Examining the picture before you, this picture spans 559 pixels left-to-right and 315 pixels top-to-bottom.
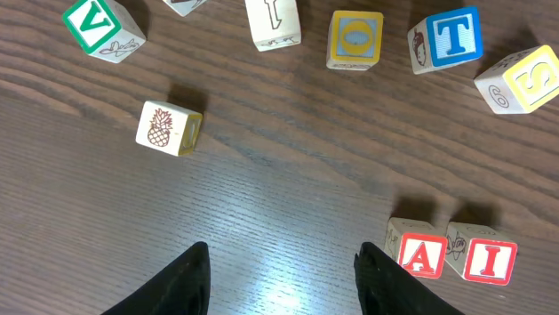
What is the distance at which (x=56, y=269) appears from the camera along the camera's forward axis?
0.243m

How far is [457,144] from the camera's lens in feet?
0.677

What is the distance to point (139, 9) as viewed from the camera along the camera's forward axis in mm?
208

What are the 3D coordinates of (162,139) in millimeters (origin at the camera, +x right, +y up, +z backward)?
(-77, 12, -189)

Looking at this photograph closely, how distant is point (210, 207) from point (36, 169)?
0.145 m

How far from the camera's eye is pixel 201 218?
0.227 meters

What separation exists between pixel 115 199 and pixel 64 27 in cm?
13.5

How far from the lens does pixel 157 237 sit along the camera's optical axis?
232 millimetres

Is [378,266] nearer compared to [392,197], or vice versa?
[378,266]

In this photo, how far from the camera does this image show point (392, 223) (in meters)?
0.209

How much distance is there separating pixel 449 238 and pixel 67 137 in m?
0.301

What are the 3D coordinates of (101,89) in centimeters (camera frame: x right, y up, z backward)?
(-13.5, 5.2, -21.8)

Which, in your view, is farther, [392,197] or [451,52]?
[392,197]

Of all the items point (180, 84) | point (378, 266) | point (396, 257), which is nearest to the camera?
point (378, 266)

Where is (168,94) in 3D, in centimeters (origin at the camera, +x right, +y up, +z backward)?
(-8.3, 4.7, -21.5)

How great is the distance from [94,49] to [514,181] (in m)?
0.303

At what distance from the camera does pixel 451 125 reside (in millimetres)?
205

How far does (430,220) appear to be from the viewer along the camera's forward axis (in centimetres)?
21.5

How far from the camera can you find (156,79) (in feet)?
0.703

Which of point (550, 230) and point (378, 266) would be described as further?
point (550, 230)

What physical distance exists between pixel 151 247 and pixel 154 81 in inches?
5.19

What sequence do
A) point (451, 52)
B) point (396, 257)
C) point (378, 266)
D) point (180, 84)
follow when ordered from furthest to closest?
point (180, 84) → point (396, 257) → point (451, 52) → point (378, 266)

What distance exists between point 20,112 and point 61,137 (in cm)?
3.7
